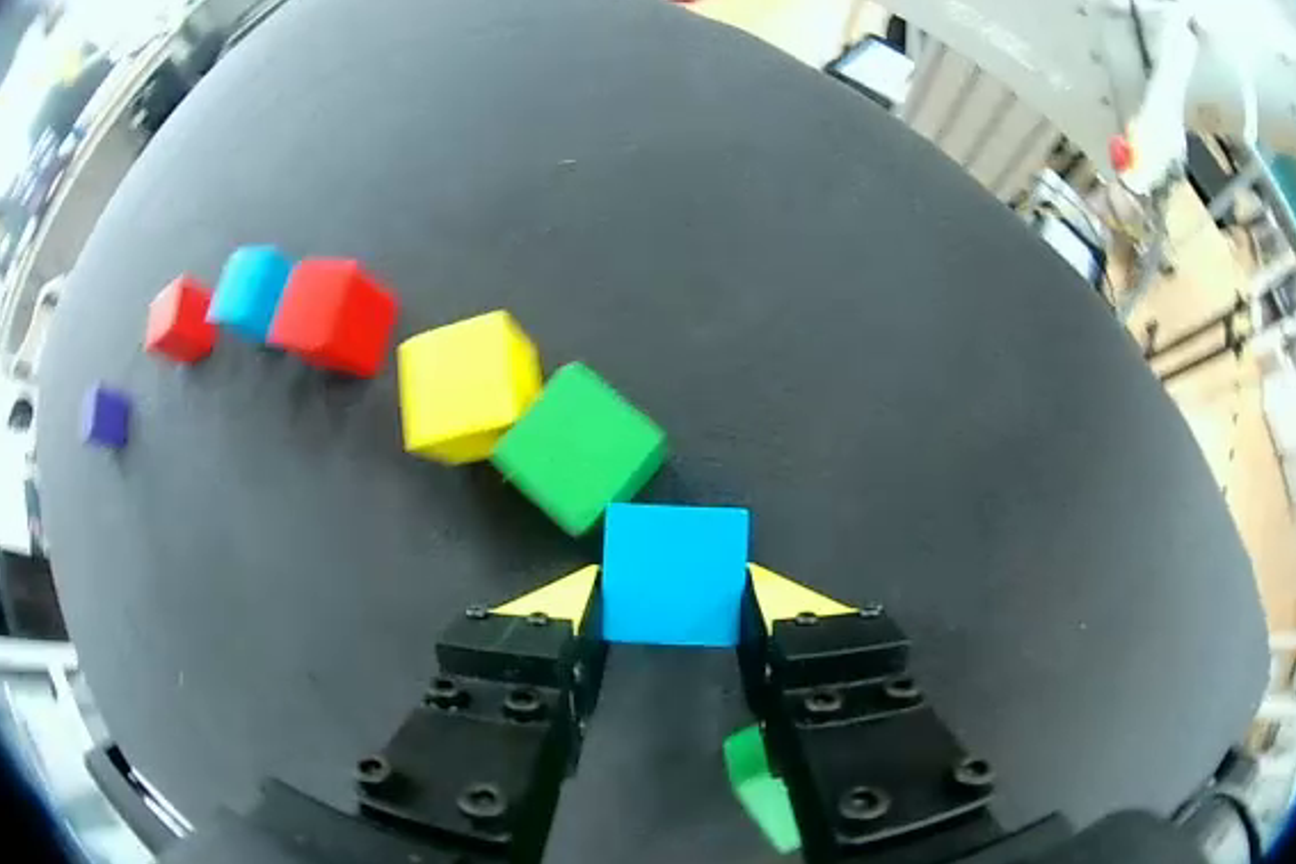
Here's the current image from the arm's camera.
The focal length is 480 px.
Suppose the green cube near <581, 453> and the red cube near <337, 312> swapped spots. In the image, which side of the red cube near <337, 312> would the green cube near <581, 453> then be on: right or left?
[1] left [2] right
[1] left
If a tool must reach the red cube near <337, 312> from the side facing the blue cube near <673, 556>, is that right or left, from the camera's view?
[1] left [2] right
[2] right
If you slide a sheet of paper down over the printed photo from its top edge, which of the blue cube near <673, 556> or the yellow cube near <469, 373> gets hidden first?
[1] the yellow cube [2] the blue cube
[1] the yellow cube
To shift the view from the blue cube near <673, 556> toward the yellow cube near <469, 373>, should the camera pan left or right?
[1] right [2] left
[2] left
